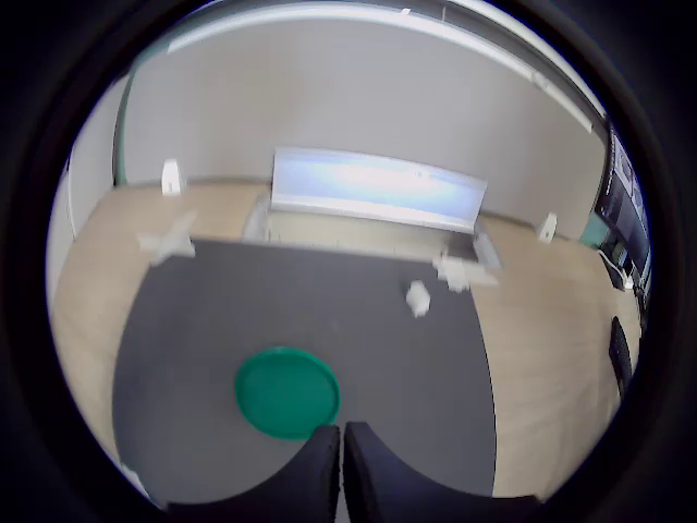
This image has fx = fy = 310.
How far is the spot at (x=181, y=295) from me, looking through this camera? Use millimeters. 275 mm.
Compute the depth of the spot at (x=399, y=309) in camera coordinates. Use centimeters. 31.2 cm.
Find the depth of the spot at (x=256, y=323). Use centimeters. 27.3 cm.
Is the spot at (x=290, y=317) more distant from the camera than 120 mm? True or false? True.
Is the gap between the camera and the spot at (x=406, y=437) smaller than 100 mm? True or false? False.
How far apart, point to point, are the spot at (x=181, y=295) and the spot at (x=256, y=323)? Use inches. 3.7 in.
